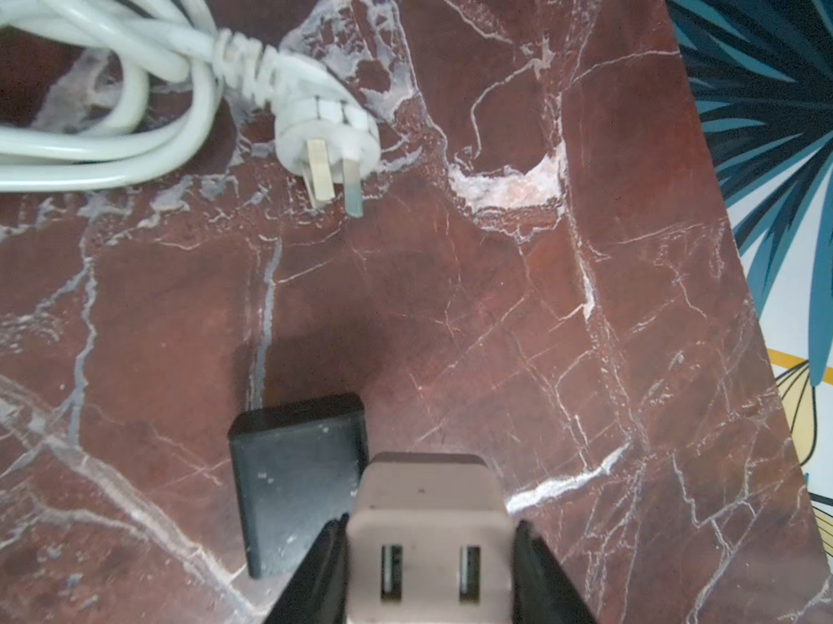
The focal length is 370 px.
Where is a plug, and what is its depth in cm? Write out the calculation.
Position in the image: (429, 529)
Edges: (348, 540), (512, 544)
Size in the image = √((512 − 348)² + (544 − 540)²) = 164 px
Actual size ≈ 3.7 cm
Distance = focal length × actual size ÷ size in the image = 370 × 3.7 ÷ 164 = 8.3 cm
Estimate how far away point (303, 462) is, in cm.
13.4
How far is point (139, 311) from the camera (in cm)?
13.9
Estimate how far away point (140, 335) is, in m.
0.139
